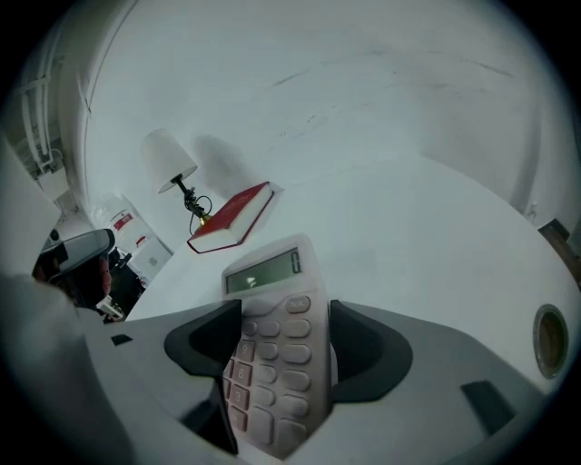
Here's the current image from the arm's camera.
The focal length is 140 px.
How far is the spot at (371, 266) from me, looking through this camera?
5.7 inches
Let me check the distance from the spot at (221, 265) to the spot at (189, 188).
18.7 inches
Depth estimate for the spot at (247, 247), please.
11.1 inches
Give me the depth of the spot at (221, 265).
10.6 inches
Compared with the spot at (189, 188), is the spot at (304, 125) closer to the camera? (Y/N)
Y
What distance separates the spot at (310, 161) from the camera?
14.9 inches
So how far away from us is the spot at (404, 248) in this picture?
5.5 inches
